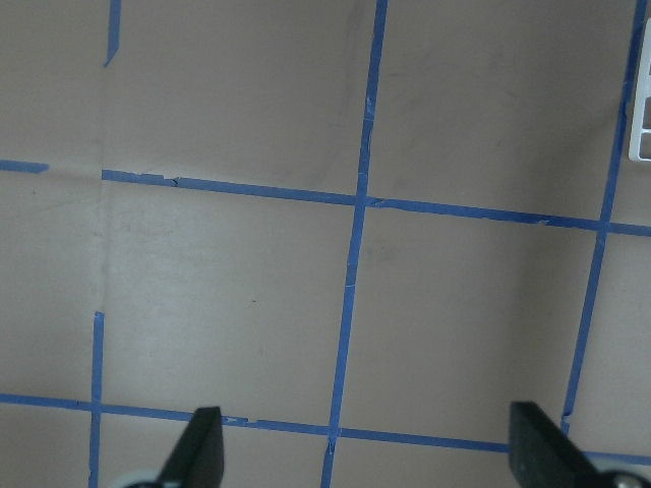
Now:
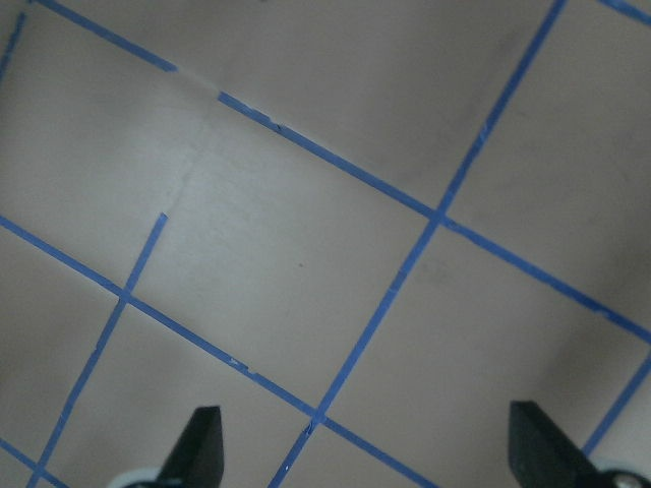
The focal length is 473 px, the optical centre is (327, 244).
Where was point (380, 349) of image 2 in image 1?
[363, 344]
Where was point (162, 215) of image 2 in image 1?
[97, 313]
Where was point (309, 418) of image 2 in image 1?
[326, 437]
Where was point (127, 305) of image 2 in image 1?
[102, 415]
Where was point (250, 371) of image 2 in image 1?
[251, 421]
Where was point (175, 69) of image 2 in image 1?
[47, 167]
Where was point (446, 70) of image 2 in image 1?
[308, 62]
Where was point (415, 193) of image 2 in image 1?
[331, 188]
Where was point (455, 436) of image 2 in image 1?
[464, 391]
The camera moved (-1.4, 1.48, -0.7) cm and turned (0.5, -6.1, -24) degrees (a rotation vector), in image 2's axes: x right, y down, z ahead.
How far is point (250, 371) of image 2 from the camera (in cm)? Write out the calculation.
Same point in image 1: (251, 421)
Lens distortion: small
Corrected for the turn = (251, 421) rotated by (-0.5, 6.1, 24) degrees = (235, 387)
Shift in y = 387 - 371 = 16 px
Pixels from centre = 387 - 244 = 143 px
Depth = (focal length * move down - pixels from centre * move ahead) / shift = (473 * 1.48 - 143 * (-0.7)) / 16 = (700.04 - (-100.1)) / 16 = 800.14 / 16 = 50.0 cm
